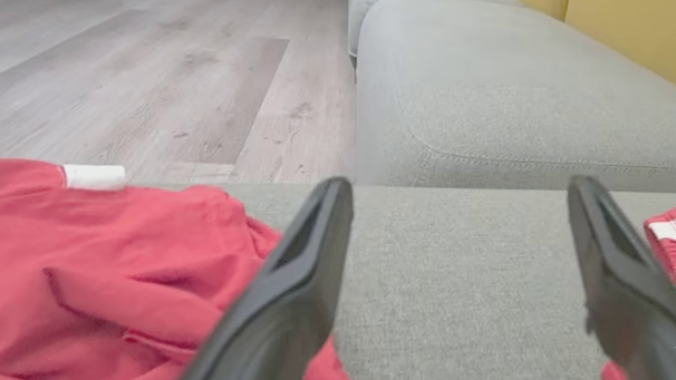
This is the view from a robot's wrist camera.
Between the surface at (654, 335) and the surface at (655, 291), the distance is 0.007 m.
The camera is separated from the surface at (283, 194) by 0.406 m.
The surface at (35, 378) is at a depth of 0.201 m.
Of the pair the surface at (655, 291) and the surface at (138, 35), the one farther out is the surface at (138, 35).
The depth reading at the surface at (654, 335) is 0.069 m.
